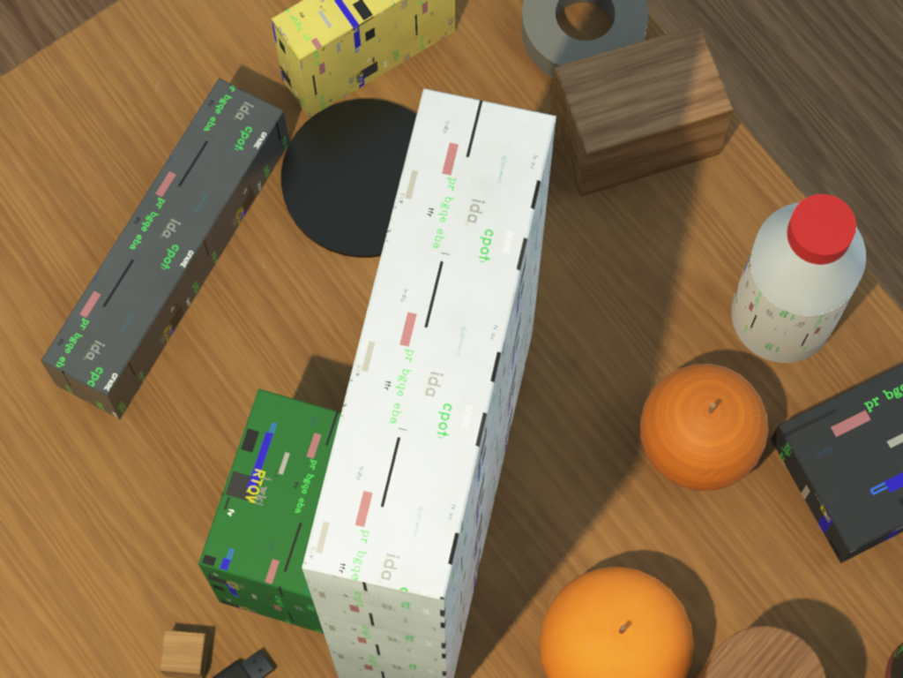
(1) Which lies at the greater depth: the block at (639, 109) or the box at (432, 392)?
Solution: block
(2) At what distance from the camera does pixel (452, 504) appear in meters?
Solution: 0.791
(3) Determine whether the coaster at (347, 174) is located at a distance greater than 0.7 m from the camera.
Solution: yes
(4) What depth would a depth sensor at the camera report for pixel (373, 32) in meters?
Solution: 1.093
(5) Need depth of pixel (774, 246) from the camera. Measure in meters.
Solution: 1.006
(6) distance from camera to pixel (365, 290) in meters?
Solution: 1.109
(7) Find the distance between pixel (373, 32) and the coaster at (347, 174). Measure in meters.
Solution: 0.078
